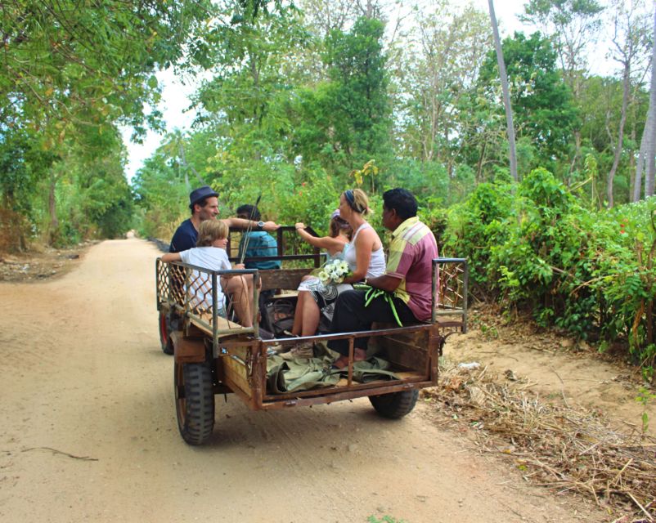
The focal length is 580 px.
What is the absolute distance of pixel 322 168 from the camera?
61.6 ft

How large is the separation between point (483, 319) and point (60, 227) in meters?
30.2

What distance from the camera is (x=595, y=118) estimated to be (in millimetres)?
29047

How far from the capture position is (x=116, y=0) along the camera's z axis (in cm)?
717

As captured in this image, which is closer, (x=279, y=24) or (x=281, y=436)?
(x=281, y=436)

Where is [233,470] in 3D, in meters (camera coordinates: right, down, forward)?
(-0.67, 1.49, 4.11)

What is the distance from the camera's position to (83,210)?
42.5 m

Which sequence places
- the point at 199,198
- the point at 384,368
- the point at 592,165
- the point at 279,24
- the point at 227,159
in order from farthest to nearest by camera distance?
the point at 227,159 → the point at 279,24 → the point at 592,165 → the point at 199,198 → the point at 384,368

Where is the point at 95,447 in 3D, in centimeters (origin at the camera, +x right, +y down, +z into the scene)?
(-182, 146, 452)

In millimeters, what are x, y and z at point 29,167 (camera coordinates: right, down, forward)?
(-9576, -3000, 18484)

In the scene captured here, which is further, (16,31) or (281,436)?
(16,31)

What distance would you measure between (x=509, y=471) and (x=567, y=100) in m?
21.4

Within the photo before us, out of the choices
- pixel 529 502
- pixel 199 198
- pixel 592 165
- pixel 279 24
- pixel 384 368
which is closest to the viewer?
pixel 529 502

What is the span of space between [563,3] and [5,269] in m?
26.4

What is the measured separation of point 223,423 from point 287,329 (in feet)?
3.65

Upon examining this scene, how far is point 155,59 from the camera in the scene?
7941mm

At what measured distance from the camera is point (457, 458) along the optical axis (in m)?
4.40

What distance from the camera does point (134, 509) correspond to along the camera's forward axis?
3547 mm

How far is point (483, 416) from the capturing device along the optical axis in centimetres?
527

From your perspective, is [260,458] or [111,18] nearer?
[260,458]

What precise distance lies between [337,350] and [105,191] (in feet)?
149

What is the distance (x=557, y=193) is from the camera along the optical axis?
6680 millimetres

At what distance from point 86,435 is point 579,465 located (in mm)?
3866
